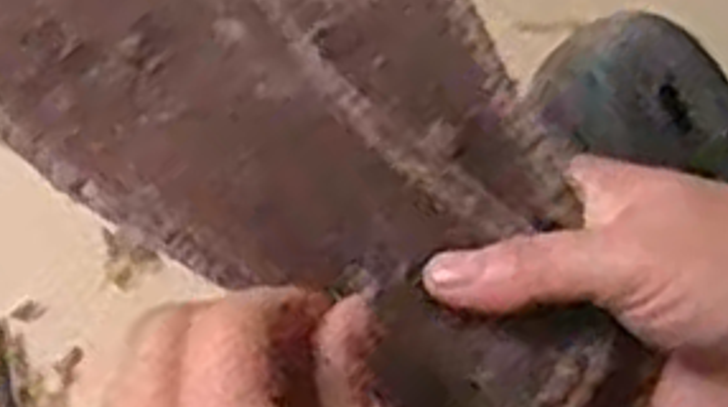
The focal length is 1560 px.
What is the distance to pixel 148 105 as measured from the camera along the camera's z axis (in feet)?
1.439

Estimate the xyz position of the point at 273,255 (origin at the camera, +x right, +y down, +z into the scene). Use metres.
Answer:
(-0.025, 0.015, 0.439)

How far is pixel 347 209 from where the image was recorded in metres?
0.438

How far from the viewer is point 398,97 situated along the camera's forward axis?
0.439 meters

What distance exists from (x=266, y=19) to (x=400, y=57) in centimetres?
4.0

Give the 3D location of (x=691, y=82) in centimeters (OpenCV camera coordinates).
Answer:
(11.9, -4.4, 56.6)

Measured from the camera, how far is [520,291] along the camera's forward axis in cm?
42.1

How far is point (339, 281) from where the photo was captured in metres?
0.439

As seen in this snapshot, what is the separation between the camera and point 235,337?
1.231ft

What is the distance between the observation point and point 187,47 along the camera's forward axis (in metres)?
0.438

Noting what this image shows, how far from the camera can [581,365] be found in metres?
0.438

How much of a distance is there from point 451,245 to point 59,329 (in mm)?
271

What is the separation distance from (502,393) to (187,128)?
0.380 ft

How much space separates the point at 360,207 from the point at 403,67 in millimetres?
41

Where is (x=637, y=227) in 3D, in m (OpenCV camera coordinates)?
(0.073, 0.006, 0.421)

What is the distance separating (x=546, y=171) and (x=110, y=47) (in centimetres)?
12.8

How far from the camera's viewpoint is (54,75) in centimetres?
44.1
